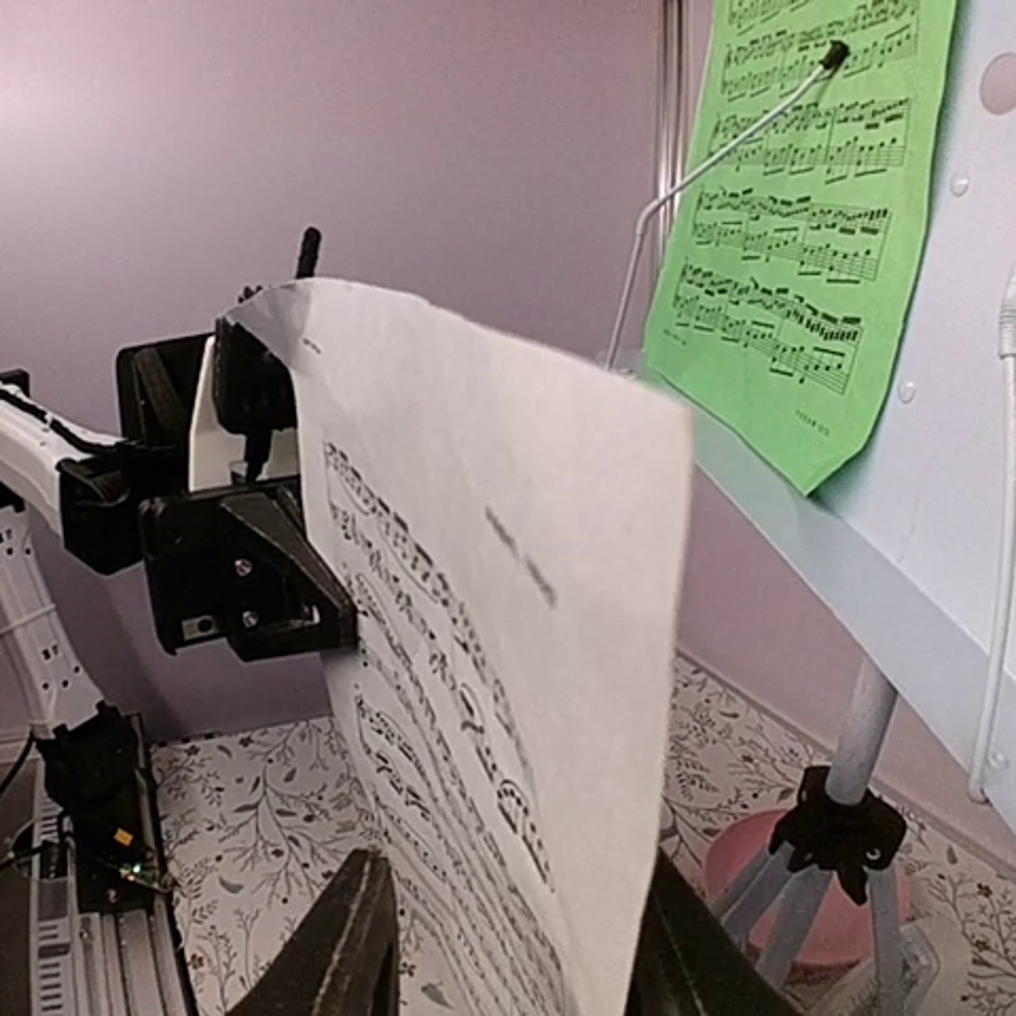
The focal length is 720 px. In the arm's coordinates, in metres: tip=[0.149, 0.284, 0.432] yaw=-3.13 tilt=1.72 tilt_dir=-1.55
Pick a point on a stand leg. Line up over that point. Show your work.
Stand leg: at (803, 898)
Spot straight below the gripper: below the image
Error right in the image: about 0.144 m
Error up in the image: about 0.140 m
Image right, in the arm's axes = (cos(yaw), sin(yaw)) = (cos(-3.13), sin(-3.13)) = (-1.000, -0.012)
Image up, in the arm's axes = (-sin(yaw), cos(yaw)) = (0.012, -1.000)
Move = error right * image right + error up * image up = 0.144 * (-1.000, -0.012) + 0.140 * (0.012, -1.000) = (-0.142, -0.142) m
New position = tip + move = (0.149, 0.284) + (-0.142, -0.142) = (0.007, 0.142) m
Length of the move = sqrt((-0.142)^2 + (-0.142)^2) = 0.201 m
Lined up before moving (within 0.02 m)? 0.201 >= 0.02, so no
